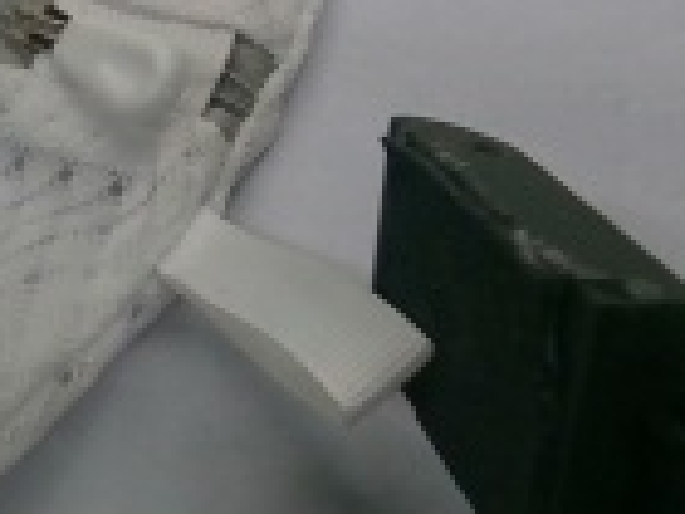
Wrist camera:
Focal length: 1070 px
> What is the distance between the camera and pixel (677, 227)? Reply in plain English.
Close to 135 millimetres.
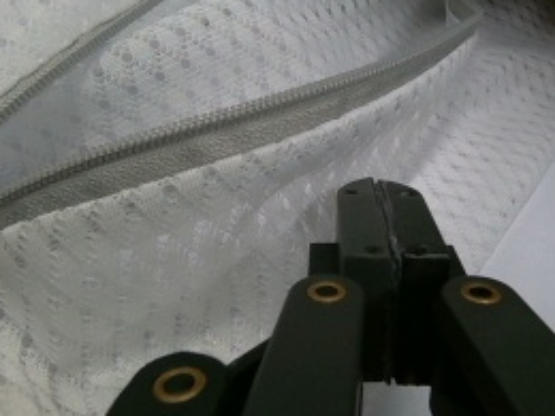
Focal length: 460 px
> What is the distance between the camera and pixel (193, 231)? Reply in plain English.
Close to 102 millimetres.
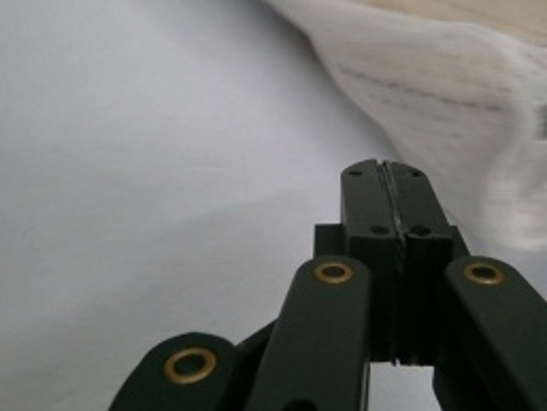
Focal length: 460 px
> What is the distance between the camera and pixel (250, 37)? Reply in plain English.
Close to 190 millimetres.
